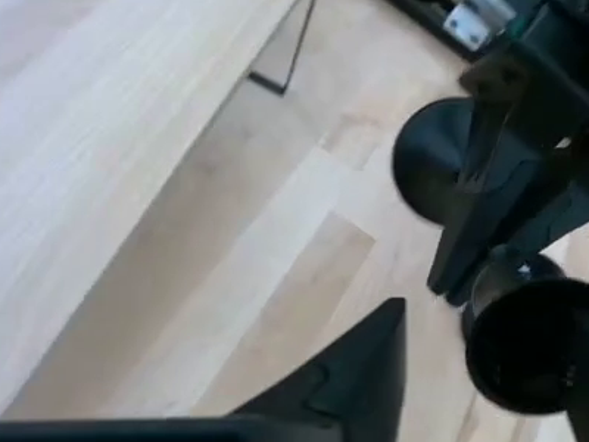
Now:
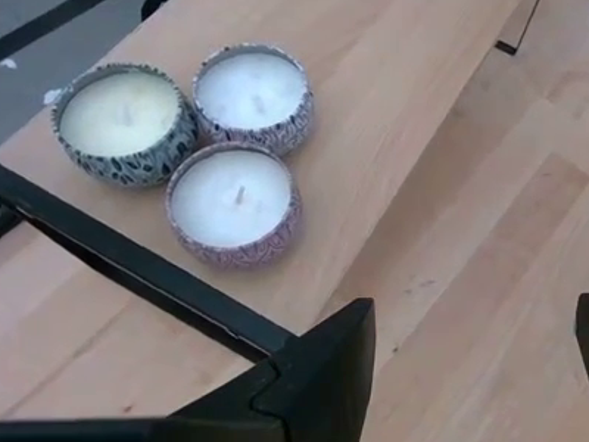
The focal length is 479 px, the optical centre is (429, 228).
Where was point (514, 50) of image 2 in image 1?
[282, 90]
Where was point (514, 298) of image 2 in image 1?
hidden
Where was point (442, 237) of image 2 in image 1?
[189, 338]
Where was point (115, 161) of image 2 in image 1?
out of view
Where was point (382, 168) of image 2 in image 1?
[23, 318]
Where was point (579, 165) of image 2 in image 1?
[362, 226]
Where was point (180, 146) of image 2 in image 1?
out of view
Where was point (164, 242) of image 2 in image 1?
out of view
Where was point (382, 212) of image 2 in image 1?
[19, 395]
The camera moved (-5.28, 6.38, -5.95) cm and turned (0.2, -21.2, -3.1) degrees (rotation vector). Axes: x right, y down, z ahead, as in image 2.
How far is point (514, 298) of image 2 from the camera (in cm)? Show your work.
Match in image 1: hidden, so can't triangulate
Depth by eye ≈ 41.9 cm
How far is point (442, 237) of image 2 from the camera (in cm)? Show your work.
Match in image 1: (189, 338)
Lens distortion: small
With the camera's turn undone = (189, 338) rotated by (-0.2, 21.2, 3.1) degrees = (379, 321)
Parallax in y = 321 - 237 = 84 px
Pixels from centre = 321 - 228 = 93 px
Depth = (focal length · move down - pixels from centre · move ahead) / parallax = (479 · 6.38 - 93 · (-5.95)) / 84 = (3056.02 - (-553.35)) / 84 = 3609.37 / 84 = 43.0 cm
